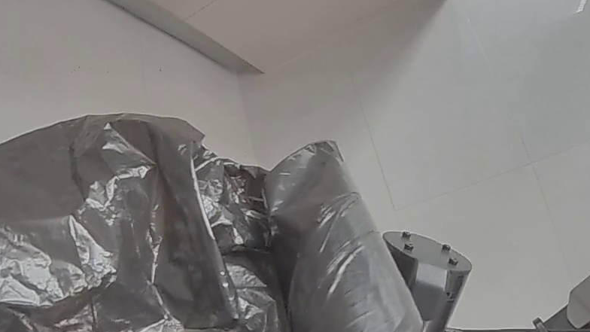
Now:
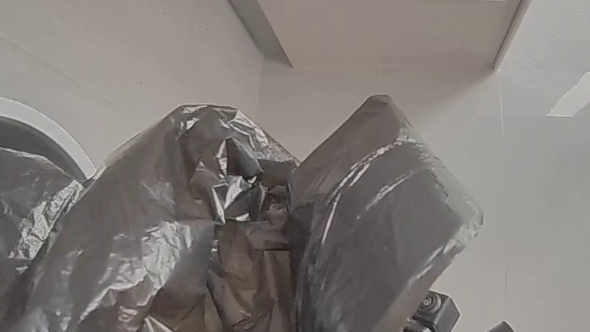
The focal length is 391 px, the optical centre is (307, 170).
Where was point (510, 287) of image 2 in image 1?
[549, 197]
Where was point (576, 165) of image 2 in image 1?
[570, 48]
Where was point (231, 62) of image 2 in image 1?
[200, 91]
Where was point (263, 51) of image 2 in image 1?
[234, 70]
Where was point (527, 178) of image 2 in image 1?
[524, 82]
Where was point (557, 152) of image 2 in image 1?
[545, 43]
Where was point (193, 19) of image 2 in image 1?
[142, 67]
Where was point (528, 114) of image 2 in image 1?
[501, 19]
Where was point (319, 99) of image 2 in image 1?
[298, 91]
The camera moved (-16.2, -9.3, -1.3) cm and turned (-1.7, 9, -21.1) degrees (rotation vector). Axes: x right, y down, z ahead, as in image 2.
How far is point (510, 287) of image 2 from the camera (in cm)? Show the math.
Same point in image 1: (549, 197)
Lens distortion: too large to triangulate
Depth by eye ≈ 100.5 cm
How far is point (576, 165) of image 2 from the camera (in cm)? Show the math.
Same point in image 1: (570, 48)
Lens distortion: too large to triangulate
Depth by eye ≈ 103.7 cm
